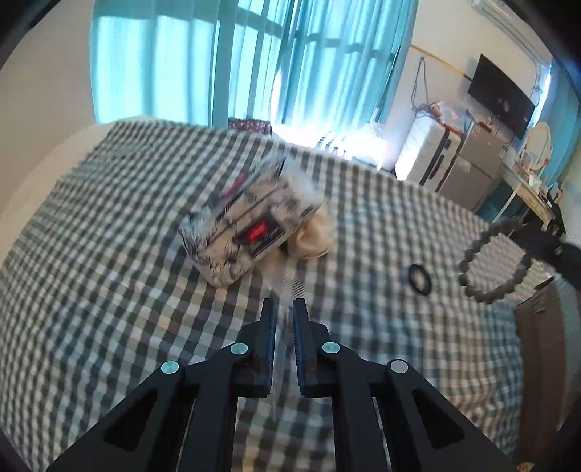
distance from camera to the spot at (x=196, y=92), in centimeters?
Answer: 69.2 cm.
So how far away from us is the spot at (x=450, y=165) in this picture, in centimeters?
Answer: 112.5 cm.
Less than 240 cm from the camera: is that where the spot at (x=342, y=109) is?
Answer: Yes.
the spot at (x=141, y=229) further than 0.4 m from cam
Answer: No.
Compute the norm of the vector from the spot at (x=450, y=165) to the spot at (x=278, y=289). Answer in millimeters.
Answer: 1609 mm.
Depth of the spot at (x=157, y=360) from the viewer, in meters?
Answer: 0.131 m.
